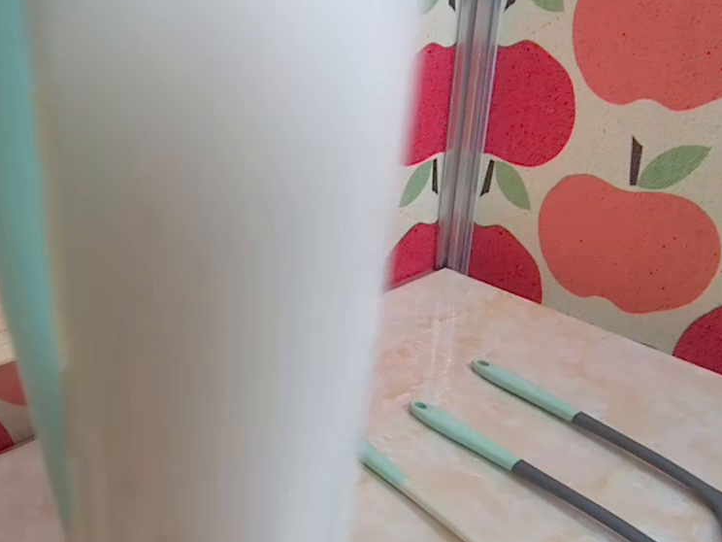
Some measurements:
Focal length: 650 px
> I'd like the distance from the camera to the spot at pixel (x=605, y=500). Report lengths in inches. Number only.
20.6
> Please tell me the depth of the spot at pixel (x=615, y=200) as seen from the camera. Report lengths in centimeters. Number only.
79.2
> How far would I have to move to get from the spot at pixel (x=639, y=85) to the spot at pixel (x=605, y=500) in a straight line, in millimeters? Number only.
405
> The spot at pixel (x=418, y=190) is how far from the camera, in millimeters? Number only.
879
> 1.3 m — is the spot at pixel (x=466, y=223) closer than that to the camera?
Yes.
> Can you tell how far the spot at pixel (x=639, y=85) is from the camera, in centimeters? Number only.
74.9
